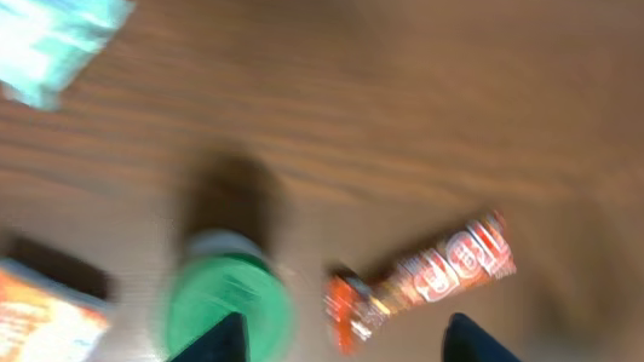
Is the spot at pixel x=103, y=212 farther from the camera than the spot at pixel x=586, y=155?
no
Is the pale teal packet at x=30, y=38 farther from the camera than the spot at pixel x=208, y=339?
yes
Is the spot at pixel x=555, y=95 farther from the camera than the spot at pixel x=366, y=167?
yes
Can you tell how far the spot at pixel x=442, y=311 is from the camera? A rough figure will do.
33 cm
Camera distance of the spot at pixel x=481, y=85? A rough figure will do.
33 cm
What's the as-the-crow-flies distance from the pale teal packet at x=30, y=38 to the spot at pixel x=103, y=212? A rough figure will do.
11 cm
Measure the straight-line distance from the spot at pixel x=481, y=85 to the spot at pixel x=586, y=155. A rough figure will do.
14 cm
